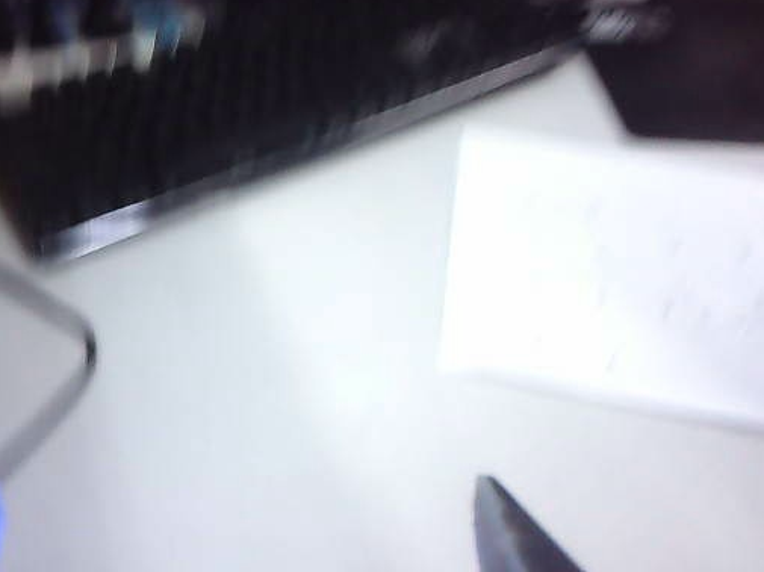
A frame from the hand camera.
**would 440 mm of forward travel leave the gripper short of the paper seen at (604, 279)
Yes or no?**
No.

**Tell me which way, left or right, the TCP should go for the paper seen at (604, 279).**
right

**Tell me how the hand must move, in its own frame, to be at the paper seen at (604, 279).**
178 mm right; 143 mm down; 259 mm forward.

